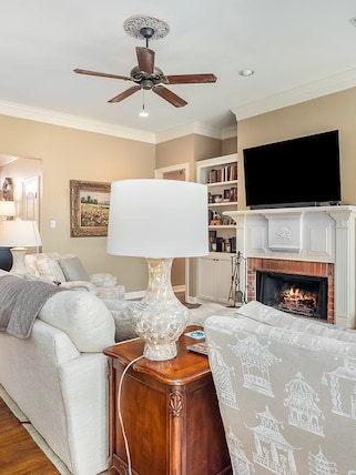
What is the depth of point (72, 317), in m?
1.769
